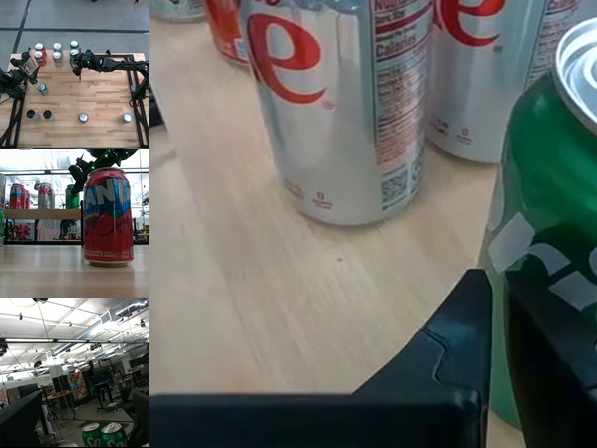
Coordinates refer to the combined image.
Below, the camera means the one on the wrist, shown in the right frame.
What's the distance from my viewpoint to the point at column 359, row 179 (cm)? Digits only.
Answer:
19.3
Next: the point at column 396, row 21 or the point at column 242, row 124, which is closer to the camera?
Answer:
point at column 396, row 21
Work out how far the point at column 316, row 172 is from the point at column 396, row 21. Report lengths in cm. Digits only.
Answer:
6.8
